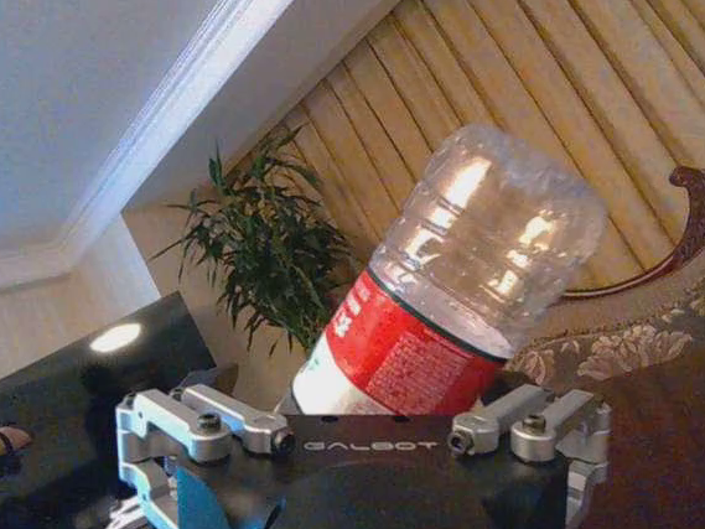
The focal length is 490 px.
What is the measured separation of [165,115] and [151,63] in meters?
0.297

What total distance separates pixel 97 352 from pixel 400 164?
72.12 inches

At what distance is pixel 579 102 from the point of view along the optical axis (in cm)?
214.7

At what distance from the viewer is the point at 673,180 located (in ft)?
5.293

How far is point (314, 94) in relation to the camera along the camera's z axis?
113.20 inches

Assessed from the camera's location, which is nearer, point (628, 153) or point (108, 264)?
point (628, 153)

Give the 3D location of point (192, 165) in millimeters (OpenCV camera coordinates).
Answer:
(-937, -583, 2799)

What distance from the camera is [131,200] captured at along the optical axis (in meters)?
2.772

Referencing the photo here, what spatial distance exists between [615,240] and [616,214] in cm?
11.7

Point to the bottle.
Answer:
[454,301]

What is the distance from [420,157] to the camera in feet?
8.469

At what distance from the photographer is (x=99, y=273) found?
3089 mm

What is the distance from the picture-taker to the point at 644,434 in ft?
1.703

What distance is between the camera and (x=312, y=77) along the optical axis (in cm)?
269.2

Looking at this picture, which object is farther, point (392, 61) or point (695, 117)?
point (392, 61)

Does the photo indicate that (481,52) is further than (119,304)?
No

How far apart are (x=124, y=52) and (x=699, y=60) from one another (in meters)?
2.328

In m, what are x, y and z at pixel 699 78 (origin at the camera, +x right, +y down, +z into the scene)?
(1.343, -0.722, 1.922)
